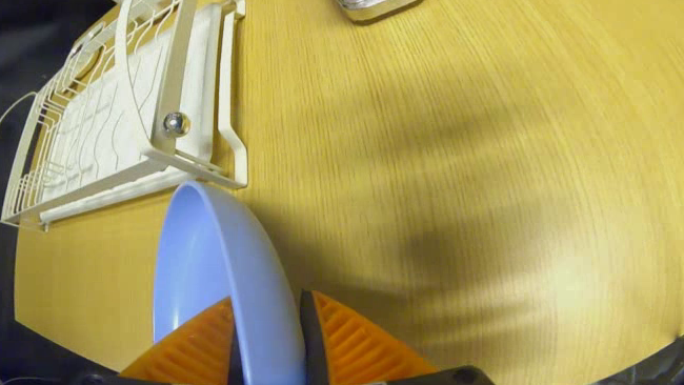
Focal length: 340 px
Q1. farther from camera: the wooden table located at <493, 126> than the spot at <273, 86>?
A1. Nope

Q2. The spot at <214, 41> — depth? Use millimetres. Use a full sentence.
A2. The range from the camera to the spot at <214, 41> is 283 mm.

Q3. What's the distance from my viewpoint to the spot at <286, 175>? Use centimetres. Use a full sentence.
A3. Looking through the camera, the spot at <286, 175> is about 23.5 cm away.

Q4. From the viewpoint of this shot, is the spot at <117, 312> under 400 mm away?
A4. Yep

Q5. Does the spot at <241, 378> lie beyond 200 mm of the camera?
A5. Nope

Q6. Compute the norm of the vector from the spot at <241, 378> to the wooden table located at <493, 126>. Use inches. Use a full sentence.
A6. The vector from the spot at <241, 378> to the wooden table located at <493, 126> has a length of 7.0 in.

